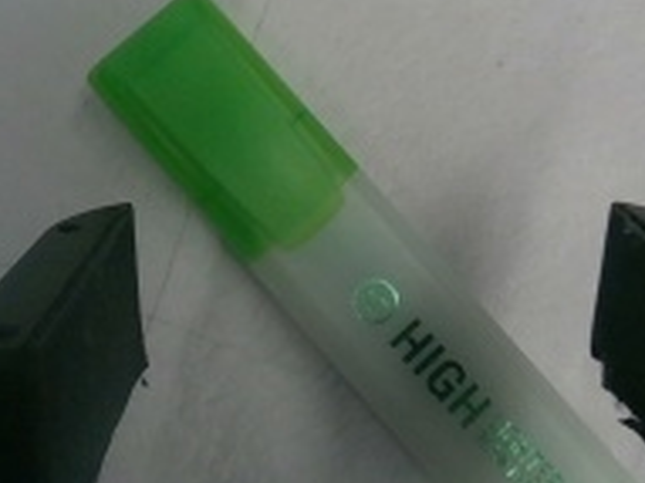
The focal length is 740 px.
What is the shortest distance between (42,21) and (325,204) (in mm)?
58

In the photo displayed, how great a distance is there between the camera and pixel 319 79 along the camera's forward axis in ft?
0.423

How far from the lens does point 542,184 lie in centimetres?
13.4

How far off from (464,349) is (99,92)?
0.071m

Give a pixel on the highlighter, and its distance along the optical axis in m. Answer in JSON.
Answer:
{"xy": [383, 329], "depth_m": 0.117}

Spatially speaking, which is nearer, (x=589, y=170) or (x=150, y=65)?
(x=150, y=65)

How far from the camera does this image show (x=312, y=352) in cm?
13.0

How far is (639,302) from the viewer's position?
9.1 cm

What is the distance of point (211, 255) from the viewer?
0.127m

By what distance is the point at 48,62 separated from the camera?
0.123m

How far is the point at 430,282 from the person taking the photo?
0.386 feet

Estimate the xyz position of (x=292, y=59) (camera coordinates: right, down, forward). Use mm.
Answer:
(-5, -32, 128)

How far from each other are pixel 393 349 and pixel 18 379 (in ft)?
0.211

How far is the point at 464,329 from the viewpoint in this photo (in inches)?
4.65

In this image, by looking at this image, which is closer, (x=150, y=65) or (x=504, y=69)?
(x=150, y=65)

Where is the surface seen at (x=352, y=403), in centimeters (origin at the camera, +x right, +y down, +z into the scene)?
(0.5, 2.8, 13.1)

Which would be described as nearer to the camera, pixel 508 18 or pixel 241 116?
pixel 241 116
